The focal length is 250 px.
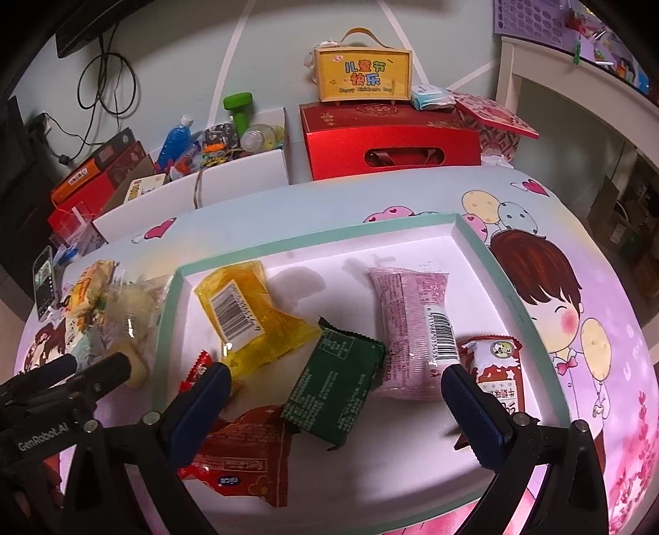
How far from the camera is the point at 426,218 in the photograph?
23.2cm

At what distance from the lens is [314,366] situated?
15.4 centimetres

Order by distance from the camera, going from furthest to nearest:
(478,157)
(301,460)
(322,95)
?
(322,95) → (478,157) → (301,460)

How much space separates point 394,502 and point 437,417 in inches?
2.62

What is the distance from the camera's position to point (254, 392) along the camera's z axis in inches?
6.75

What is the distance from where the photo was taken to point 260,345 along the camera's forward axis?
0.505 feet

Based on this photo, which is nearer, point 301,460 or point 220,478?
point 220,478

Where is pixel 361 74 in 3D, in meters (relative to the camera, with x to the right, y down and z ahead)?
(0.058, -0.451, 0.384)

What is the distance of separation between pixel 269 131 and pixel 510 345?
1.609 feet

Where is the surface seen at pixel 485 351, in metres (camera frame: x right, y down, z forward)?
(0.103, 0.041, 0.147)

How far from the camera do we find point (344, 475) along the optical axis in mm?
133

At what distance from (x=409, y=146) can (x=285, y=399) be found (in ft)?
1.376

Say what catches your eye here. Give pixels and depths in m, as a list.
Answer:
- green packet (334, 391): 0.144 m
- red-and-white packet (498, 371): 0.137 m
- pink packet (412, 329): 0.149 m
- yellow packet (247, 313): 0.154 m
- red packet (243, 449): 0.123 m

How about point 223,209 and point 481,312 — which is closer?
point 481,312

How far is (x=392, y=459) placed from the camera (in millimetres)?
136

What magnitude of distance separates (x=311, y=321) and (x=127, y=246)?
335mm

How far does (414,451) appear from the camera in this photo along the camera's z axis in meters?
0.137

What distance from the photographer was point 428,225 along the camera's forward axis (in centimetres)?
23.7
